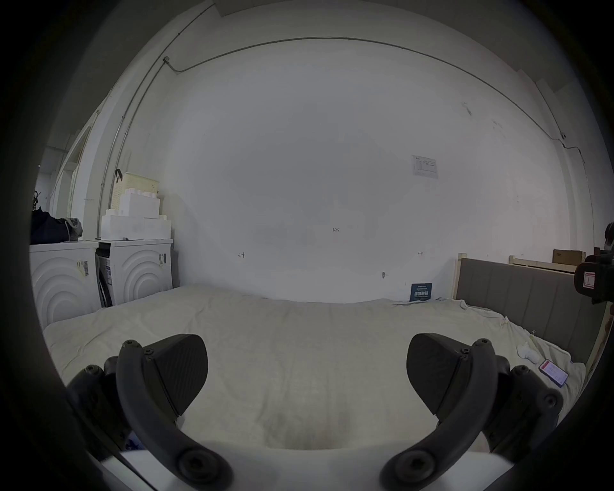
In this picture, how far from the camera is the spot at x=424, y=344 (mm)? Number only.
69
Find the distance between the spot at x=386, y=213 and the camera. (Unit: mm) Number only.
1116
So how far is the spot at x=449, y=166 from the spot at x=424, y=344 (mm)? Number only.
1582
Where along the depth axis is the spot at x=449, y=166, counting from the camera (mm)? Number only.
1041
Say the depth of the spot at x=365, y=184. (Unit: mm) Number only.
1123
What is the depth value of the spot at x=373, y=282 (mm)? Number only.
1134
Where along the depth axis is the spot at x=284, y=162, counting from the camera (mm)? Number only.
1168
